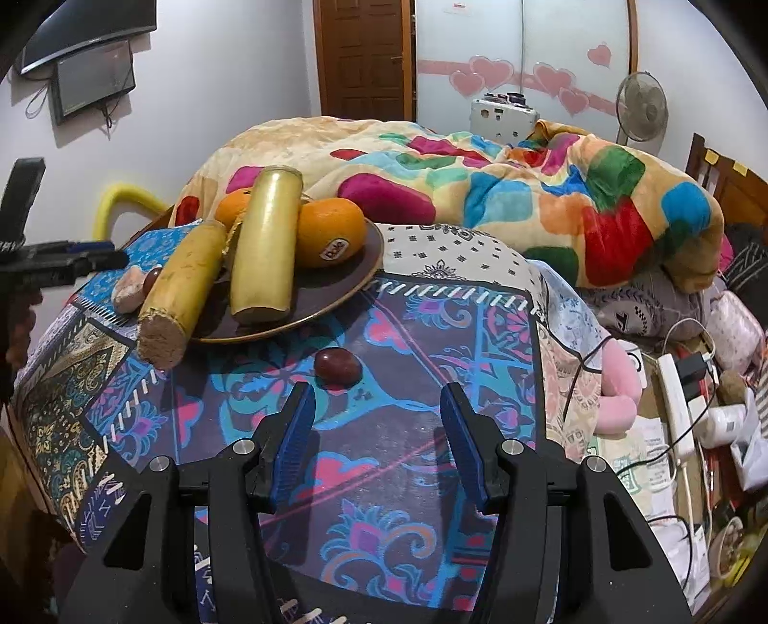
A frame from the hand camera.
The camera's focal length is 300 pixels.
Does the dark red fruit at x=337, y=367 stretch wider than 5 cm? Answer in JSON. Answer: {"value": false}
Estimate the true distance between the dark red fruit at x=337, y=367 and the colourful blanket at x=479, y=192. Use centimeters. A rough figure will do. Answer in JSON. Answer: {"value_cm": 43}
Estimate the distance between the camera and the dark red fruit at x=337, y=367. Use centimeters. A rough figure will do. Answer in JSON. Answer: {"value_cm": 15}
